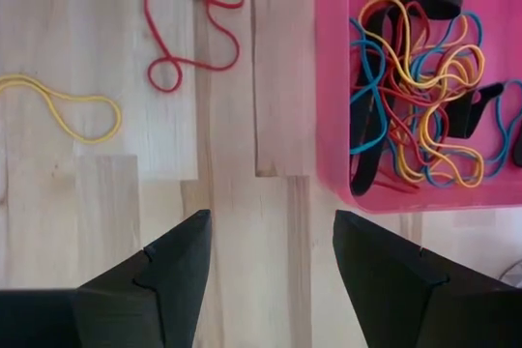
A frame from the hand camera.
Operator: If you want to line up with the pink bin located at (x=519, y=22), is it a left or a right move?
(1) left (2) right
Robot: 2
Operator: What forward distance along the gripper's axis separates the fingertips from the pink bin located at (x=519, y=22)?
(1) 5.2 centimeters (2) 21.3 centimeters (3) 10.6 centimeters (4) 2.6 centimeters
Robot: 2
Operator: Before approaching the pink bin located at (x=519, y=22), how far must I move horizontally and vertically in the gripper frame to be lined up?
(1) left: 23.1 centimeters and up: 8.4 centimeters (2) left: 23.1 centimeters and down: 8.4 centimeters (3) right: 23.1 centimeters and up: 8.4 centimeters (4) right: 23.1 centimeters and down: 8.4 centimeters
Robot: 3
